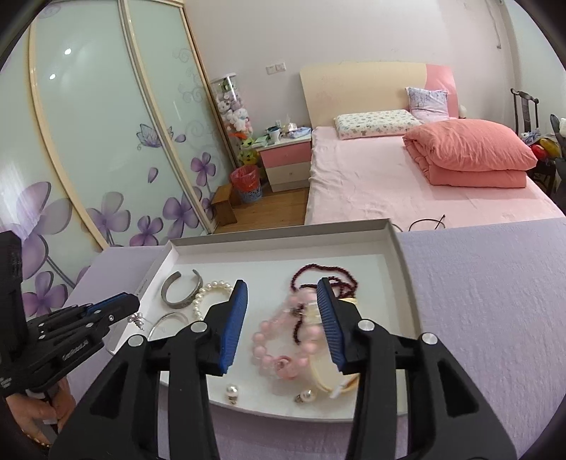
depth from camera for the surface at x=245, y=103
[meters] ~1.817 meters
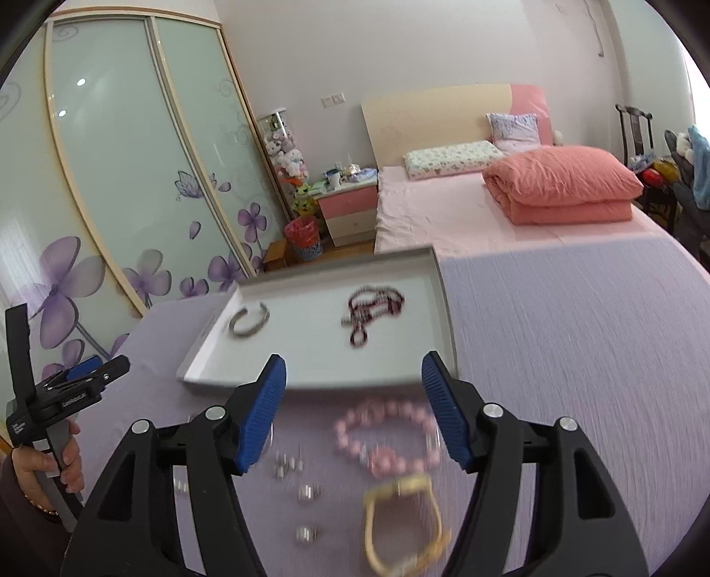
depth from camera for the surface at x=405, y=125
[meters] ~1.734 meters
